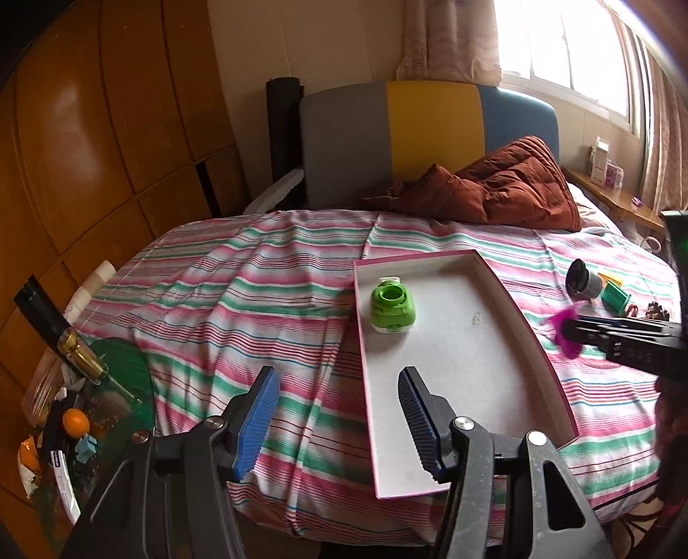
1. Give me the depth of the brown quilt @ <503, 189>. (Unit: cm) Roughly is fine. Return JSON.
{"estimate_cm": 46}
2. Roughly how far is the brown quilt @ <503, 189> from the tray @ <533, 340> in the actual scene in cm? Roughly is fine. Return JSON.
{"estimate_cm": 40}
3. The spot at pixel <370, 199> vs the spot at pixel <198, 414>: is the first one nearer the camera? Return JSON.
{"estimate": false}
4. what depth is the tray @ <533, 340> at
(Unit: cm) Roughly is fine. Return JSON.
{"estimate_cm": 22}
5. Need to know if the spot at pixel <402, 121> is further from the camera than the spot at pixel <424, 185>. Return JSON.
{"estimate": true}
